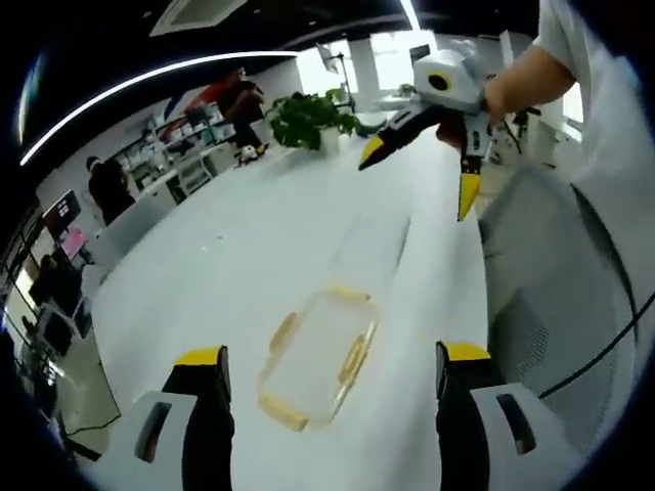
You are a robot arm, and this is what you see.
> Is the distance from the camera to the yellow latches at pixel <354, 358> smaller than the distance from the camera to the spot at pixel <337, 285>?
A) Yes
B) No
A)
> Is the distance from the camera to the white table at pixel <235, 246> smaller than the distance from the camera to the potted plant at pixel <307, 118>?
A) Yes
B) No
A)
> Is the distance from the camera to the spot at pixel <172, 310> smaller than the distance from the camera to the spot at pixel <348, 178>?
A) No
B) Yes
B)
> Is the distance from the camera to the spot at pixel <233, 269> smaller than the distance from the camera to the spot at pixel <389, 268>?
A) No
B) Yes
A)
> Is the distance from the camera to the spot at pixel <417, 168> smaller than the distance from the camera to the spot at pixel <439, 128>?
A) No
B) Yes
A)
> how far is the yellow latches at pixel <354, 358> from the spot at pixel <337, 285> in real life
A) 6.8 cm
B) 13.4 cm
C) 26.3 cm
B)
